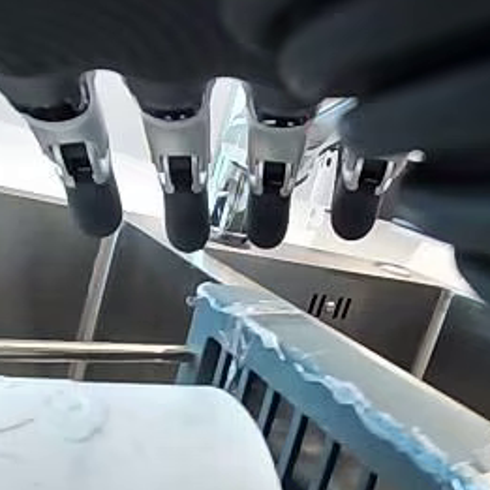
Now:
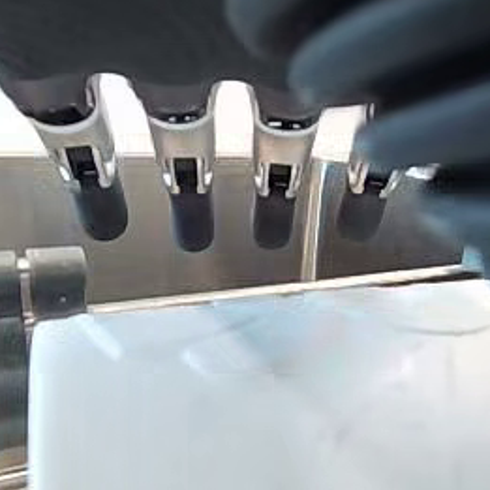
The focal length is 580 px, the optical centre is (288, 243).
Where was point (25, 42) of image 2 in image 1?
on the gripper
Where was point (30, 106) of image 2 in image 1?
on the gripper
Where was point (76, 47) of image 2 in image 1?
on the gripper
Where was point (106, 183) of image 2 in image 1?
on the gripper
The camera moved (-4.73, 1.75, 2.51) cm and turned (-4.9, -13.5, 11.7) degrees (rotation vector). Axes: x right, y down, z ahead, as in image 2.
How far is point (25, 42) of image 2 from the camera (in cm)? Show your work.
Same point in image 1: it moves with the camera, so can't triangulate
Depth ≈ 8.2 cm
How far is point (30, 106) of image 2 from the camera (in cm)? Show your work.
Same point in image 1: it moves with the camera, so can't triangulate
Depth ≈ 11.1 cm
